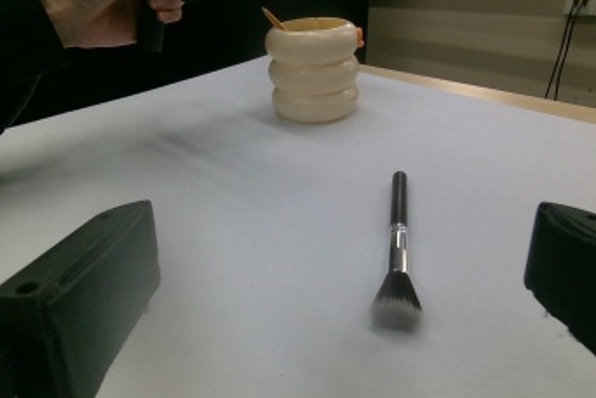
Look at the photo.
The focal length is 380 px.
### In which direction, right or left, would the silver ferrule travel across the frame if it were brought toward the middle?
left

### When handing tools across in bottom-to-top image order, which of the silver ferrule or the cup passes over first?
the silver ferrule

